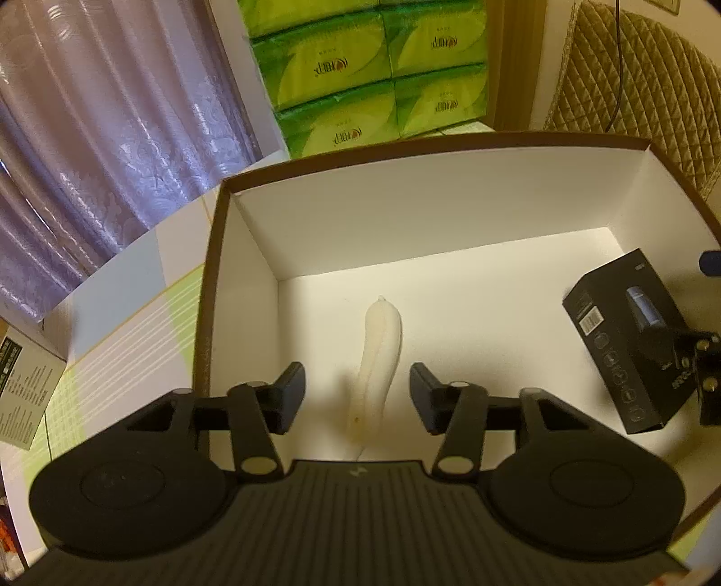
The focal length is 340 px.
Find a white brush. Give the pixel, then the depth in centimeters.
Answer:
[377, 356], 23.4 centimeters

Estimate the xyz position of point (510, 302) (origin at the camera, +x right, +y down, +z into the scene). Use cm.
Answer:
(12.1, 0.9, 25.2)

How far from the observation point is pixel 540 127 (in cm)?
73.1

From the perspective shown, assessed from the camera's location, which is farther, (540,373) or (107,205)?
(107,205)

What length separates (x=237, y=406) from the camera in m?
0.085

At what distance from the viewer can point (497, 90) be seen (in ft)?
1.923

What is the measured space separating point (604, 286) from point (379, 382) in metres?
0.181

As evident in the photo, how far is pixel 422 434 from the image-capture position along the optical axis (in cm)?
20.9

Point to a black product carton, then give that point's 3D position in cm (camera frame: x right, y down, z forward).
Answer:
(627, 339), at (18.5, 3.3, 17.7)

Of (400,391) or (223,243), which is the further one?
(400,391)

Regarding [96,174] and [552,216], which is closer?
[552,216]

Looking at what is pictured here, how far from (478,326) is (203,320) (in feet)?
0.629

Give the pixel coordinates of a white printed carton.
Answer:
(26, 382)

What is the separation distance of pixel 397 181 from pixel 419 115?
0.202 m

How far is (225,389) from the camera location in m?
0.146

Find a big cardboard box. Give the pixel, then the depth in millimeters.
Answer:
[405,151], 194 millimeters

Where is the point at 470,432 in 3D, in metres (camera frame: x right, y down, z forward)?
(0.026, 0.034, 0.073)

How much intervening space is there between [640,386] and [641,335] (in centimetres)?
3.7

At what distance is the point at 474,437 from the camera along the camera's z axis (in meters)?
0.070

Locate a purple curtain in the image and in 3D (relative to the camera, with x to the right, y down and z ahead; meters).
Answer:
(89,157), at (-0.901, -0.444, 0.786)

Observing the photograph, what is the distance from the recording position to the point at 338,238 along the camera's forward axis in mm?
251

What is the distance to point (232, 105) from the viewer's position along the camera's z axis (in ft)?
3.188
